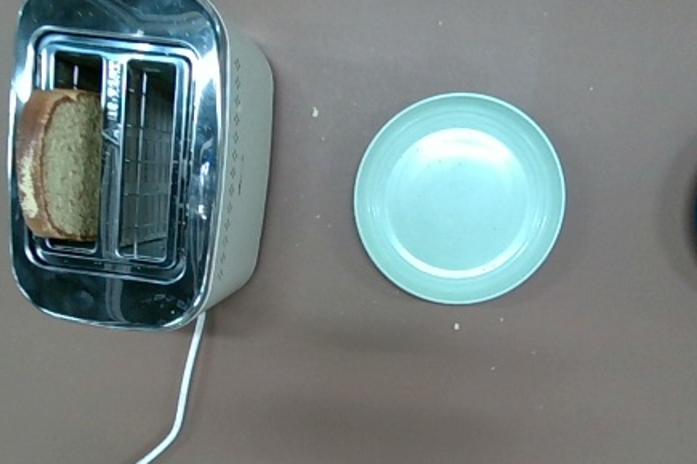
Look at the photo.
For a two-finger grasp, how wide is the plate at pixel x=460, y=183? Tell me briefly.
The plate at pixel x=460, y=183 is approximately 19.8 cm in width.
